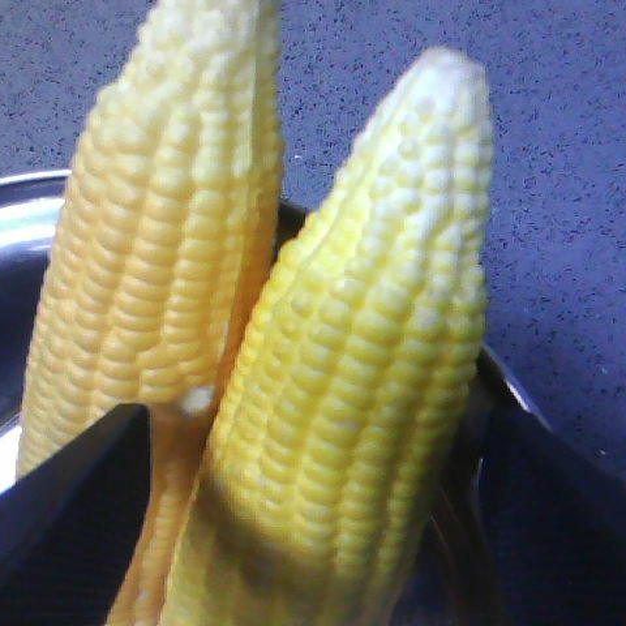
How far do the fingertips need to slide left or right to match up with the taller cob at (167, 249)?
2.6 cm left
In tool terms, how much left/right and up/down until the tool tip points at the shorter cob at (356, 378)?
0.5 cm right / 2.2 cm up
how far is the taller cob at (167, 249) off the gripper line vertically in the hand cam
3.8 cm up
